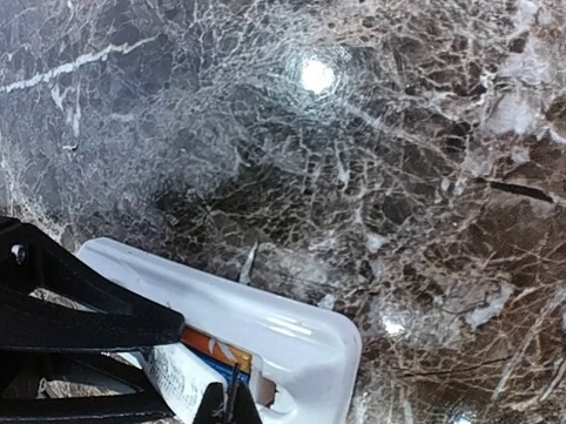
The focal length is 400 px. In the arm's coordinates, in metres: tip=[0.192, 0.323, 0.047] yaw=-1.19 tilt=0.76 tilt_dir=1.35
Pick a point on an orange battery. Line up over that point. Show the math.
Orange battery: pixel (197, 340)
Spot straight below the gripper: (271, 368)
Offset right in the picture: about -0.026 m
Offset up in the picture: about 0.003 m
Picture right, in the arm's axes = (cos(yaw), sin(yaw)) = (cos(-1.19), sin(-1.19)) = (0.372, -0.928)
Picture up, in the arm's axes = (-sin(yaw), cos(yaw)) = (0.928, 0.372)
Move = offset right * picture right + offset up * picture up = -0.026 * (0.372, -0.928) + 0.003 * (0.928, 0.372) = (-0.007, 0.025) m
Goal = tip + move = (0.192, 0.323) + (-0.007, 0.025) = (0.185, 0.348) m
Distance to move = sqrt((-0.007)^2 + 0.025^2) = 0.026 m
Lined up already (within 0.02 m)? 0.026 >= 0.02, so no
